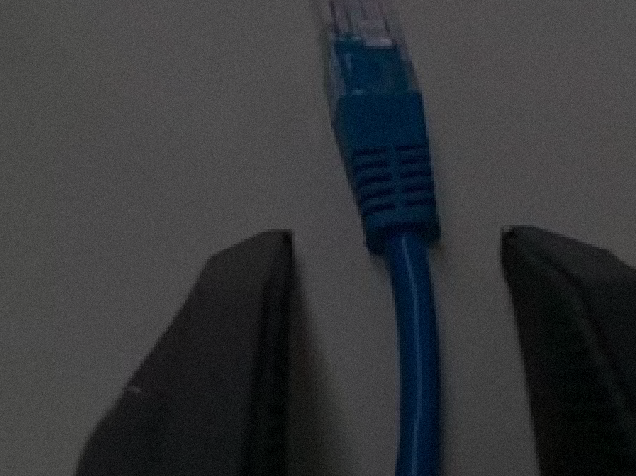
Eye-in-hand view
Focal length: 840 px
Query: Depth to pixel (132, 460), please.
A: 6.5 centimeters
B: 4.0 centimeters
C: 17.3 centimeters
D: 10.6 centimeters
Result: A
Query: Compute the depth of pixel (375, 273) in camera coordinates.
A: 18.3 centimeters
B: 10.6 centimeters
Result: B
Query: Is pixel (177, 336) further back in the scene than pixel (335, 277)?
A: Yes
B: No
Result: B
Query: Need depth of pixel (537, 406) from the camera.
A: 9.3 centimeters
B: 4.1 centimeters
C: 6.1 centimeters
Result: A
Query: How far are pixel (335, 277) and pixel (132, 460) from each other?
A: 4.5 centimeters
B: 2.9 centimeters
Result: A
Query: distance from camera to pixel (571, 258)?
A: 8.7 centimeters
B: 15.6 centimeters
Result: A
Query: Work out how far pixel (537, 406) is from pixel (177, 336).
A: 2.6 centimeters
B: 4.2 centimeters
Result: B
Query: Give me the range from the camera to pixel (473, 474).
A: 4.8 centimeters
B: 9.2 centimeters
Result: B
